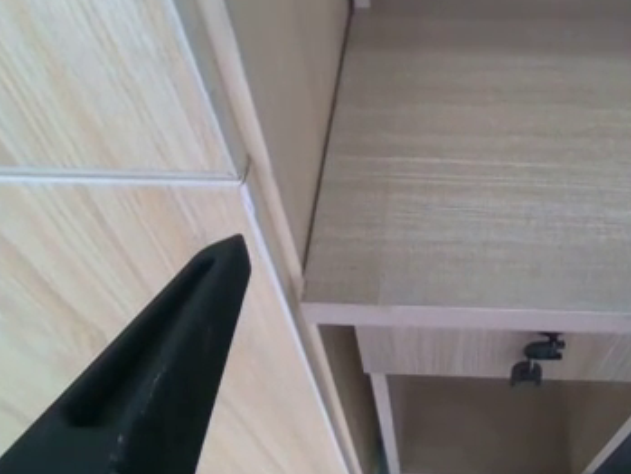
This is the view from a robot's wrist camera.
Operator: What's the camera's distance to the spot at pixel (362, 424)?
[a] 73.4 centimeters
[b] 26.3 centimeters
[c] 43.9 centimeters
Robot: a
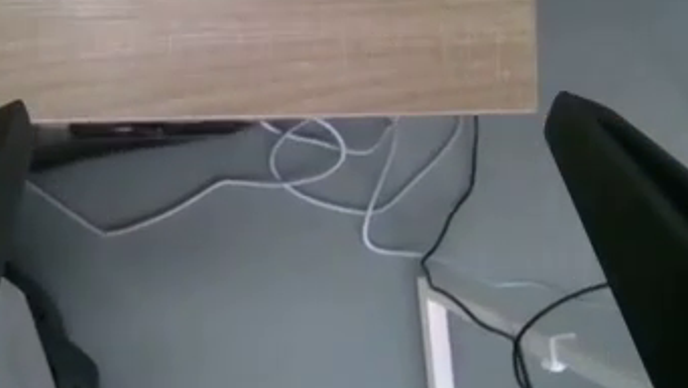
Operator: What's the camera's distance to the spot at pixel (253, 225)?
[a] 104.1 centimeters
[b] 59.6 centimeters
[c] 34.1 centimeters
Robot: a
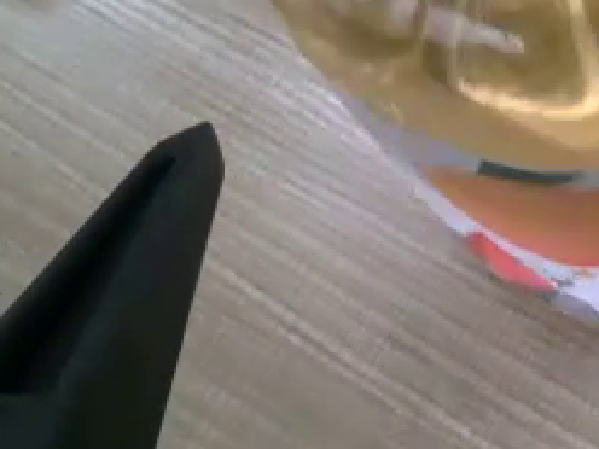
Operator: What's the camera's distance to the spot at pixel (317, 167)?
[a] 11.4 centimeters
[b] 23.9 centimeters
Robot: b
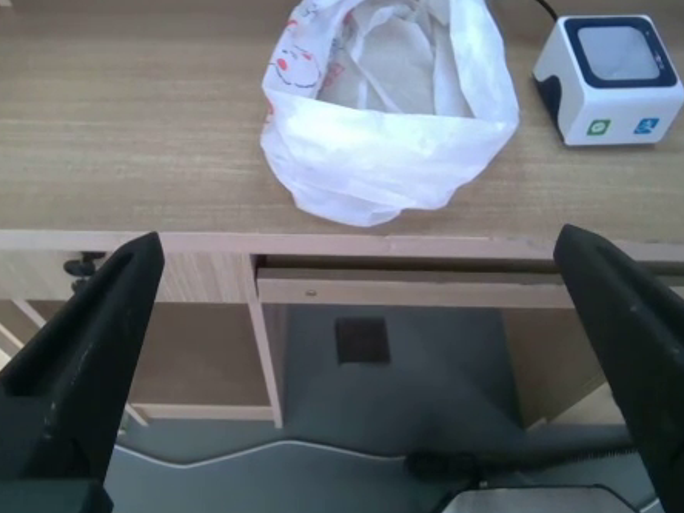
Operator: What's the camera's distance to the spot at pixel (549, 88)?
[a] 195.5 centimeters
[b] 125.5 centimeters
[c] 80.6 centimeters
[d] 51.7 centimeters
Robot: d
